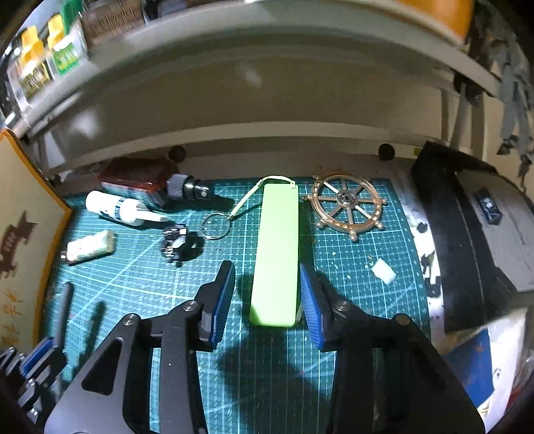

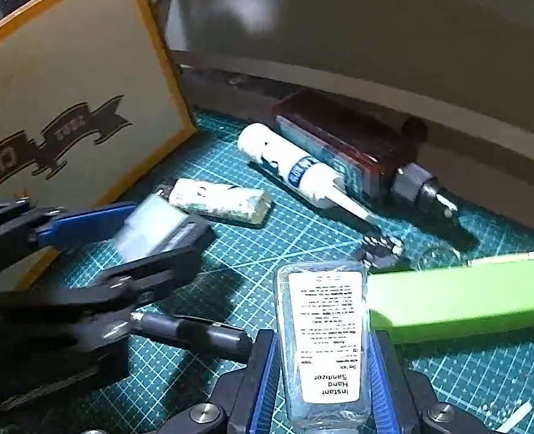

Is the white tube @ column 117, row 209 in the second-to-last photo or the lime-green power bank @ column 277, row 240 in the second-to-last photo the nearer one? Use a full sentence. Between the white tube @ column 117, row 209 in the second-to-last photo and the lime-green power bank @ column 277, row 240 in the second-to-last photo, the one that comes first in depth is the lime-green power bank.
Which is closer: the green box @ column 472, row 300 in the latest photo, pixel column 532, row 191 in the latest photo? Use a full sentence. Between the green box @ column 472, row 300 in the latest photo and pixel column 532, row 191 in the latest photo, the one closer to the camera is the green box @ column 472, row 300 in the latest photo.
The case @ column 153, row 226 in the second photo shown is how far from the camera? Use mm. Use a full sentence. The depth of the case @ column 153, row 226 in the second photo shown is 188mm.
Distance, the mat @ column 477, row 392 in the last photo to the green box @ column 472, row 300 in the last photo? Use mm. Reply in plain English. Straight-line distance, the mat @ column 477, row 392 in the last photo to the green box @ column 472, row 300 in the last photo: 41mm.
